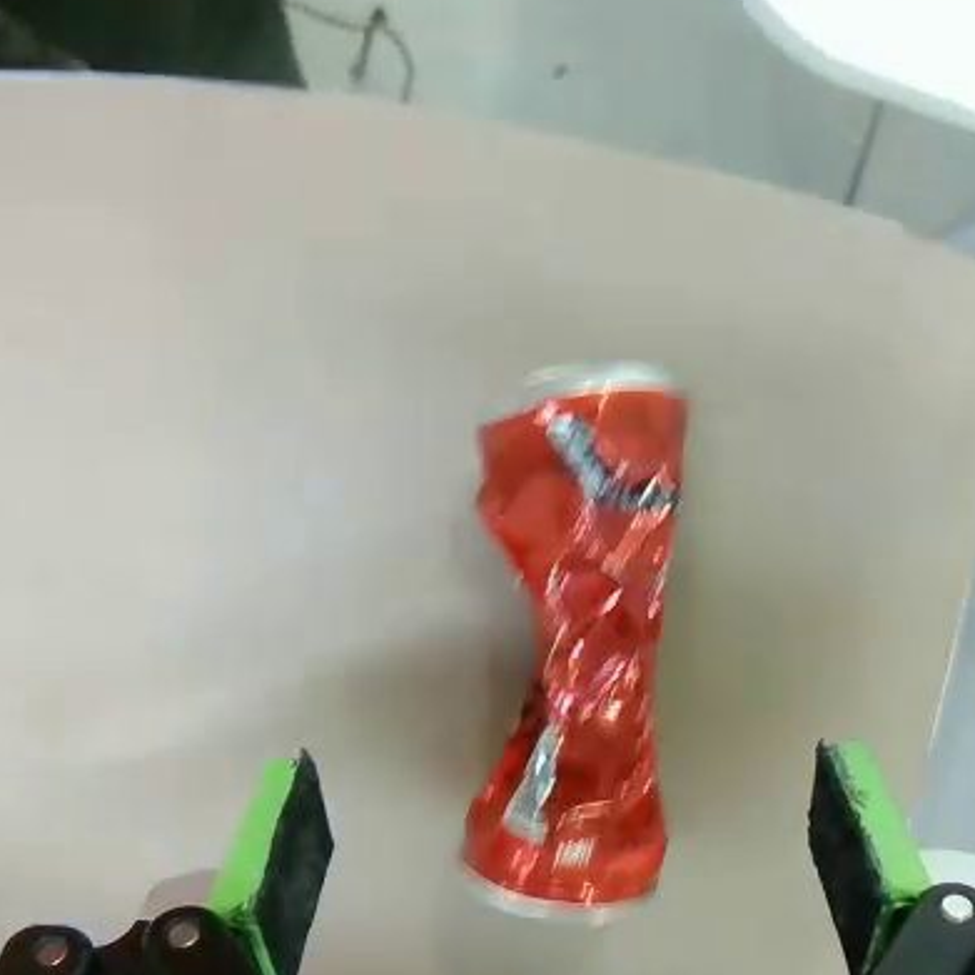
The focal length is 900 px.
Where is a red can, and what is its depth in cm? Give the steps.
Position in the image: (584, 644)
Opposite edges: (558, 905), (585, 382)
Size in pixels = √((585 - 558)² + (905 - 382)²) = 524 px
Real size ≈ 11.9 cm
Depth = focal length × real size / size in pixels = 900 × 11.9 / 524 = 20.4 cm
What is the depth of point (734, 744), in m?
0.252
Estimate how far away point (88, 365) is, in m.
0.231
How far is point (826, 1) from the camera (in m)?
0.247
